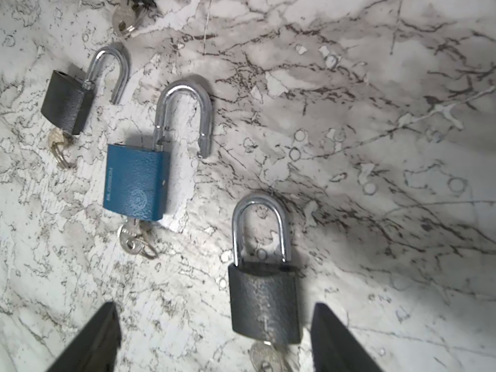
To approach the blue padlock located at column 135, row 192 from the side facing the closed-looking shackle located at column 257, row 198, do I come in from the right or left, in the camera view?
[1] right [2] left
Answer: 1
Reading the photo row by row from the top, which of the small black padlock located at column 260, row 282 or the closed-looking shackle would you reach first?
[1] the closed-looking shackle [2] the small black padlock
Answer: 1
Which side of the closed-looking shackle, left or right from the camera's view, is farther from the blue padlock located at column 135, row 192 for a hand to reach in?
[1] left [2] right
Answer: 2
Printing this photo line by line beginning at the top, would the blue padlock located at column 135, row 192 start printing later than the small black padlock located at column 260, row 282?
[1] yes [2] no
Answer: 2
